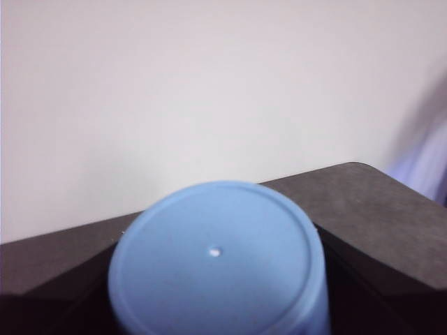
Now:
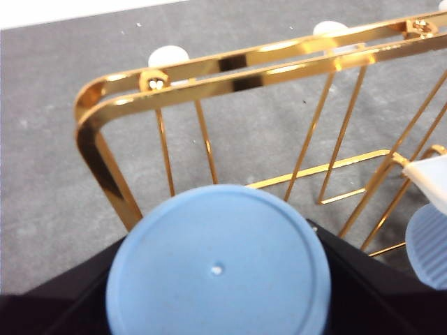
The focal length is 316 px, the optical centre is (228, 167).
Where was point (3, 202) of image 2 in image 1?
out of view
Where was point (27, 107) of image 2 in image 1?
hidden
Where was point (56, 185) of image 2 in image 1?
out of view
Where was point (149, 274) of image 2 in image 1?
moved
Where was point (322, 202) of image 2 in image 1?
out of view
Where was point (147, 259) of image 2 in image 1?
moved
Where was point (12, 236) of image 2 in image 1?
out of view
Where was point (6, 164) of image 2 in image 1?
out of view
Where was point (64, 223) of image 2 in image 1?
out of view
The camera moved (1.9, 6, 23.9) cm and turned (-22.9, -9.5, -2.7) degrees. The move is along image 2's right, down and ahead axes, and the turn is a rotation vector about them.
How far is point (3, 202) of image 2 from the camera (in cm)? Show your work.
Match in image 1: out of view, so can't triangulate
Depth by eye: about 27.6 cm
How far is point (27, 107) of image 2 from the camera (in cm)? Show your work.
Match in image 1: hidden, so can't triangulate
Depth by eye: about 35.2 cm
